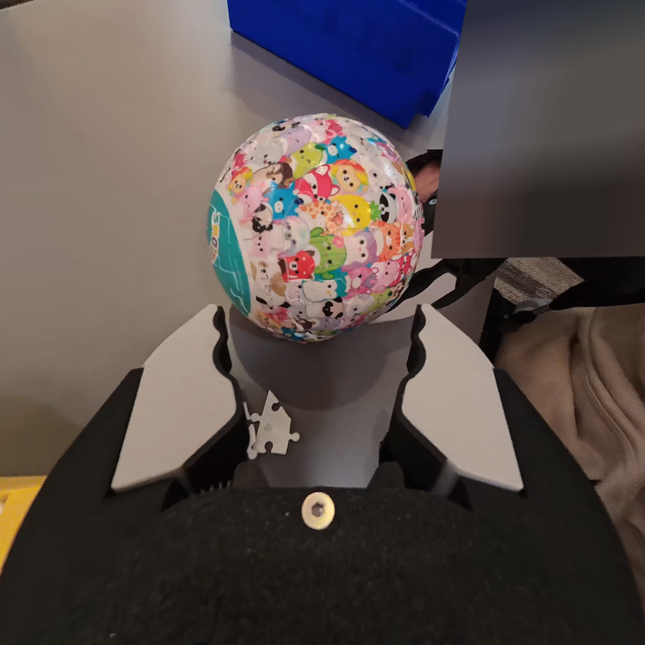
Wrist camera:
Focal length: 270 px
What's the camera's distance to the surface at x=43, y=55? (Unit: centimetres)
about 26.2 centimetres
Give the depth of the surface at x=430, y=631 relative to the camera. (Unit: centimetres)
about 3.7 centimetres
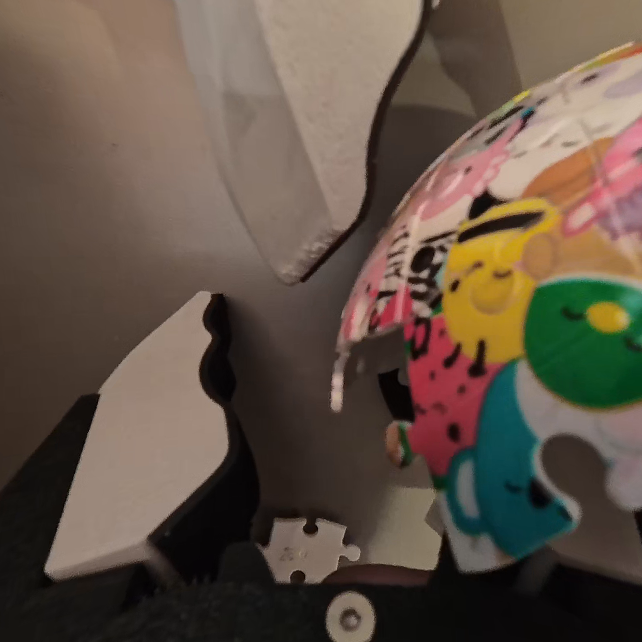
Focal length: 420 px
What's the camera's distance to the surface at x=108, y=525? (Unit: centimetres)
about 6.4 centimetres
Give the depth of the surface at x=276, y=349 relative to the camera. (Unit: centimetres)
about 14.7 centimetres
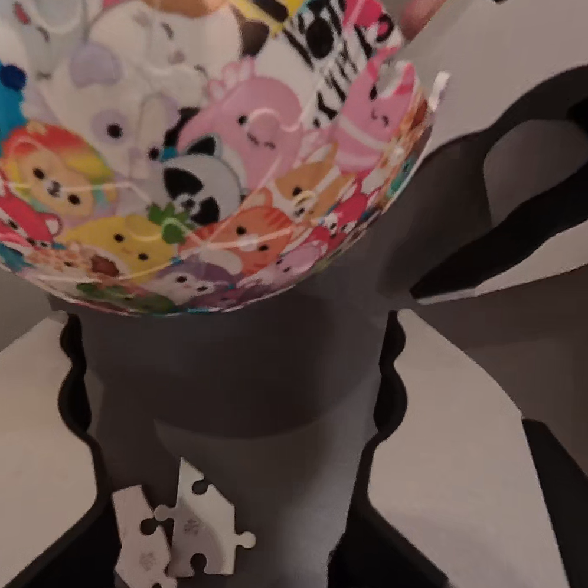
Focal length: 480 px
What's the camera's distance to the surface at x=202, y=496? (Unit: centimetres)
about 15.8 centimetres
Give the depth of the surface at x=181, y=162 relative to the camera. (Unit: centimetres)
about 6.9 centimetres
